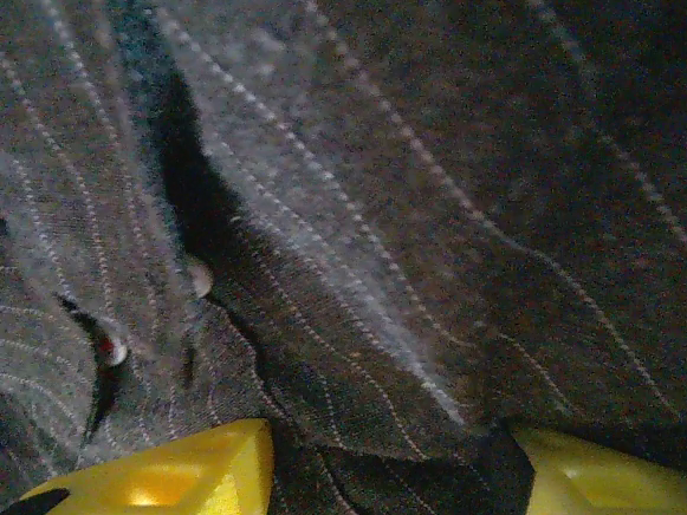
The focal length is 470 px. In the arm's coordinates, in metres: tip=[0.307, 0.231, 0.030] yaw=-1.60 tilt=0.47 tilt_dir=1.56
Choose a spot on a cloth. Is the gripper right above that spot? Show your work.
Cloth: at (466, 212)
Where the gripper would land: (382, 442)
Offset right in the picture ≈ 0.014 m
Offset up in the picture ≈ 0.053 m
Picture right, in the arm's axes = (cos(yaw), sin(yaw)) = (cos(-1.60), sin(-1.60)) = (-0.029, -1.000)
Picture up, in the arm's axes = (-sin(yaw), cos(yaw)) = (1.000, -0.029)
Move = offset right × picture right + offset up × picture up = 0.014 × (-0.029, -1.000) + 0.053 × (1.000, -0.029) = (0.053, -0.016) m
New position = tip + move = (0.307, 0.231) + (0.053, -0.016) = (0.360, 0.215) m
Length of the move = √(0.053² + (-0.016)²) = 0.055 m
Lined up (within 0.02 m)? 0.055 ≥ 0.02, so no
